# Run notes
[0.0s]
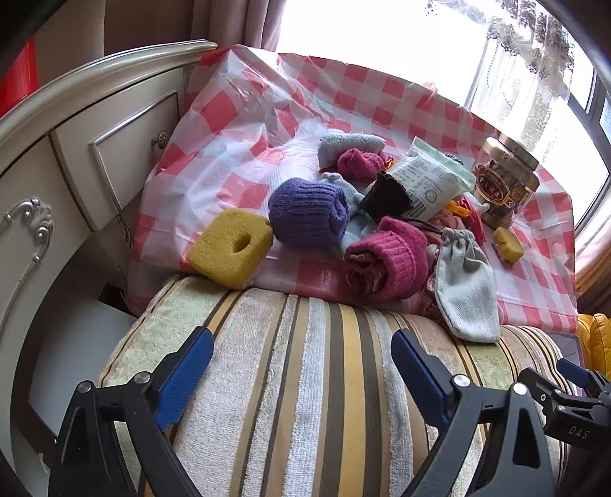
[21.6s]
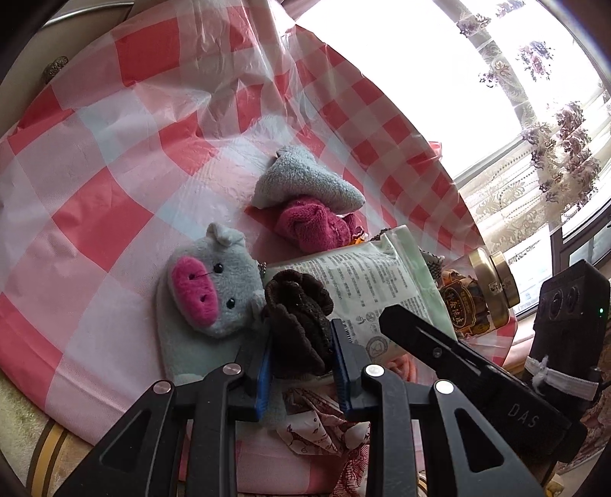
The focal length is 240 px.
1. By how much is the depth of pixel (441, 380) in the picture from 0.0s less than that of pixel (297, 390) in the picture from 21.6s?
0.067 m
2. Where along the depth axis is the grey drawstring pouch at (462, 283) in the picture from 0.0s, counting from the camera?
0.179 m
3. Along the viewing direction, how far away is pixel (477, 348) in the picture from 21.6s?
0.448 m
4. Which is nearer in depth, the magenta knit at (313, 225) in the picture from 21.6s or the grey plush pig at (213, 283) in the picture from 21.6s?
The grey plush pig
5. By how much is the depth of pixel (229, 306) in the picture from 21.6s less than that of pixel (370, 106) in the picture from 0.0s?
0.386 m
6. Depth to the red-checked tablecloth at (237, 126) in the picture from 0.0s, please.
0.314 m
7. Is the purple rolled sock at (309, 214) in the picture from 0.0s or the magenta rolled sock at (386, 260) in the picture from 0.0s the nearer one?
The magenta rolled sock
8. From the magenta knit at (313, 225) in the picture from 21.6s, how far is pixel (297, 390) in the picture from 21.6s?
0.117 m
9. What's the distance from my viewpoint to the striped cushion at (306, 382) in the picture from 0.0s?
0.106 m
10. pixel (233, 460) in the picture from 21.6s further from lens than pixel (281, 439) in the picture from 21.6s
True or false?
False
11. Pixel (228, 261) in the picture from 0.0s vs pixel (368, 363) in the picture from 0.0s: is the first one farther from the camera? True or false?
True
